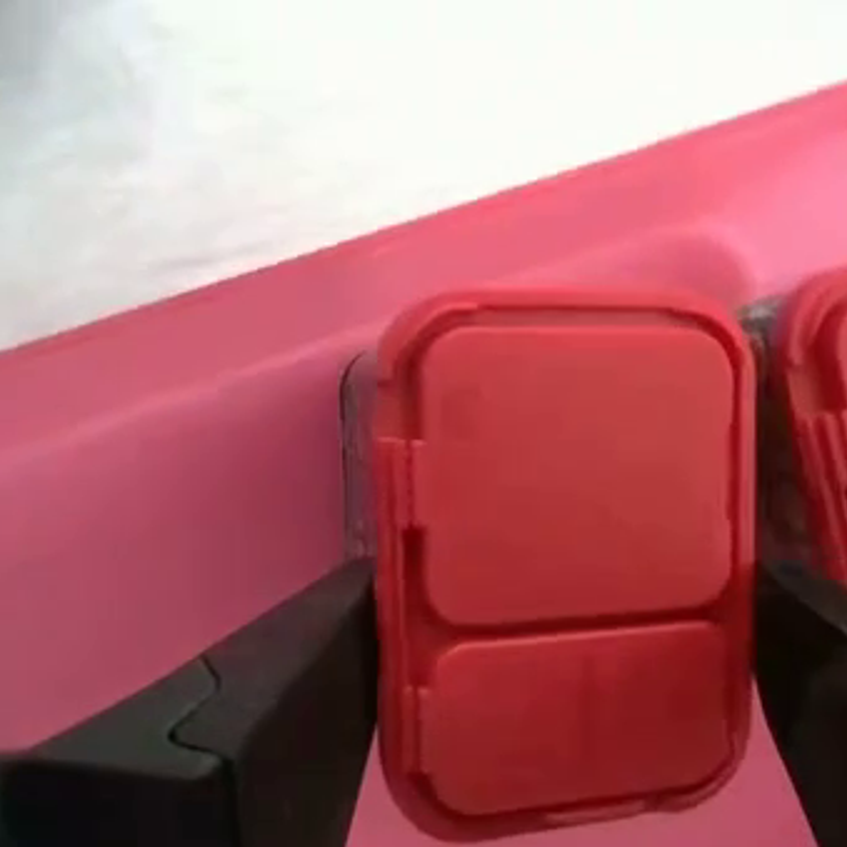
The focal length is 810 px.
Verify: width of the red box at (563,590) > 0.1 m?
nope
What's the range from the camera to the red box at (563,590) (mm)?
102
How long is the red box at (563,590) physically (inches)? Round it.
3
